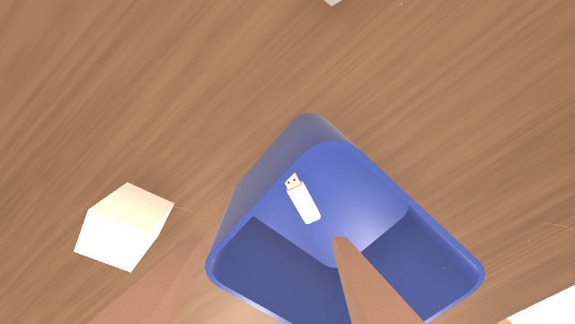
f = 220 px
Query: From this vantage point, how far off is the cube at (123, 227)?
[A] 159 millimetres
[B] 242 millimetres
Result: A
Query: Along the approach direction, how far is the plug at (302, 199) past the fingertips?
[A] 78 millimetres
[B] 40 millimetres
[C] 20 millimetres
[D] 10 millimetres
Result: A
Query: Check whether the bin at (348, 205) sits less than 79 millimetres away from the jaw tips.
[A] No
[B] Yes
Result: A
Query: Could you work out how far sideways the hand has to go to line up with the plug at (302, 199)?
[A] 23 millimetres to the right
[B] 23 millimetres to the left
Result: A
Query: Give me the side offset to the cube at (123, 227), measured from the fingertips.
[A] 108 millimetres to the right
[B] 108 millimetres to the left
Result: B
Query: What tool-frame translation puts the tip on the surface at (264, 265)?
[A] 7 millimetres to the left, 53 millimetres up and 40 millimetres forward
[B] 7 millimetres to the left, 53 millimetres down and 40 millimetres forward
Result: B
Query: L/R offset to the surface at (85, 234) from the tips?
[A] 136 millimetres to the left
[B] 136 millimetres to the right
Result: A
